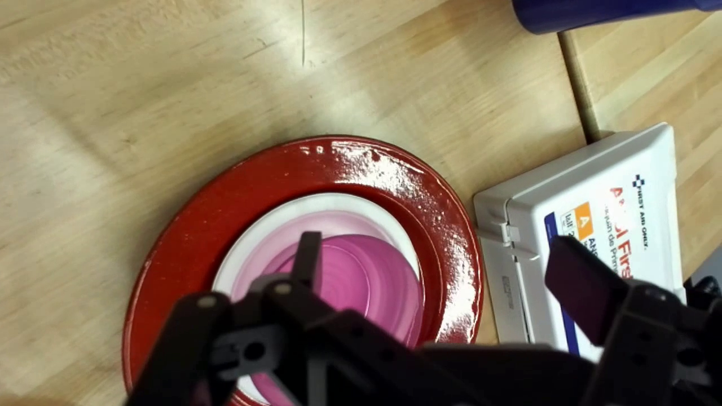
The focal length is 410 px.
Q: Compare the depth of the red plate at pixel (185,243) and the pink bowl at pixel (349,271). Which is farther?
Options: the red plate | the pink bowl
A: the pink bowl
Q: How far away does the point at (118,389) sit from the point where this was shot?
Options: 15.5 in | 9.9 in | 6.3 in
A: 9.9 in
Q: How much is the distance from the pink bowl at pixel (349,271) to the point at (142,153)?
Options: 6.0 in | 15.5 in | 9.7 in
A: 6.0 in
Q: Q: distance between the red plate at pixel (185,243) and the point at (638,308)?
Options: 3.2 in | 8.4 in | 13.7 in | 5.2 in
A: 8.4 in
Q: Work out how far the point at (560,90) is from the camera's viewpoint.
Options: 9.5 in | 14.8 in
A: 14.8 in
